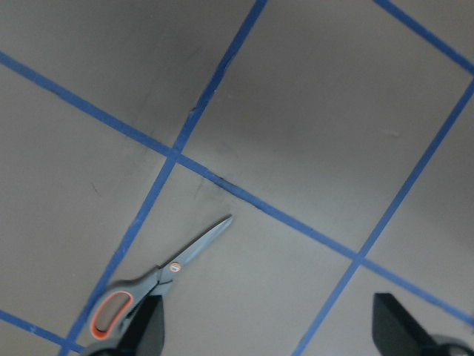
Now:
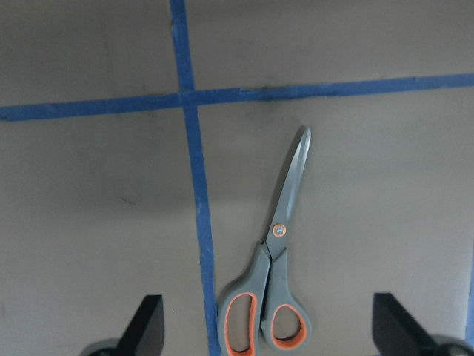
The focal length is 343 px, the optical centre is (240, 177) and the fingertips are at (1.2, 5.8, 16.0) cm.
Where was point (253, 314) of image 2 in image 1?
[123, 310]
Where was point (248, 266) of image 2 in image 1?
[141, 277]
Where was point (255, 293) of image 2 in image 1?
[134, 297]
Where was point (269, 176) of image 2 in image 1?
[191, 230]
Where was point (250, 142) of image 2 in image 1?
[193, 203]
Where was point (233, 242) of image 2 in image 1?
[142, 256]
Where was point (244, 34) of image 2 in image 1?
[230, 142]
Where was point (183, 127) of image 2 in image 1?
[159, 168]
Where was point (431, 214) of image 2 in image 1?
[273, 317]
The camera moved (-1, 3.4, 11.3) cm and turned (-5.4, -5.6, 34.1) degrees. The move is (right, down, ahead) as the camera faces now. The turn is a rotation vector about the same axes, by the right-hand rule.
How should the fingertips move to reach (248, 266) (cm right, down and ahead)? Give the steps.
In image 1: (141, 277)
Lens distortion: small
Corrected for the turn = (141, 277) rotated by (5.4, 5.6, -34.1) degrees = (237, 270)
Parallax in x = 237 - 248 = -11 px
Pixels from centre = 237 - 240 = -3 px
Depth = (focal length * move right - pixels from centre * move ahead) / parallax = (343 * (-1) - (-3) * 11.3) / (-11) = (-343 - (-33.9)) / (-11) = -309.1 / (-11) = 28.1 cm
Right of the camera = (x - centre x) * depth / focal length = (248 - 240) * 28.1 / 343 = 0.7 cm
Down from the camera = (y - centre y) * depth / focal length = (266 - 177) * 28.1 / 343 = 7.3 cm
From the fingertips = (right, down, depth) - fingertips = (0.7, 7.3, 28.1) - (1.2, 5.8, 16.0) = (-0.5, 1.5, 12.1) cm
Is that point where the fingertips would close? no
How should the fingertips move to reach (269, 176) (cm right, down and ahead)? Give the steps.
In image 1: (191, 230)
Lens distortion: small
Corrected for the turn = (191, 230) rotated by (5.4, 5.6, -34.1) degrees = (251, 207)
Parallax in y = 207 - 176 = 31 px
Pixels from centre = 207 - 177 = 30 px
Depth = (focal length * move down - pixels from centre * move ahead) / parallax = (343 * 3.4 - 30 * 11.3) / 31 = (1166.2 - 339) / 31 = 827.2 / 31 = 26.7 cm
Right of the camera = (x - centre x) * depth / focal length = (269 - 240) * 26.7 / 343 = 2.3 cm
Down from the camera = (y - centre y) * depth / focal length = (176 - 177) * 26.7 / 343 = -0.1 cm
From the fingertips = (right, down, depth) - fingertips = (2.3, -0.1, 26.7) - (1.2, 5.8, 16.0) = (1.1, -5.9, 10.7) cm
Is that point where the fingertips would close? no
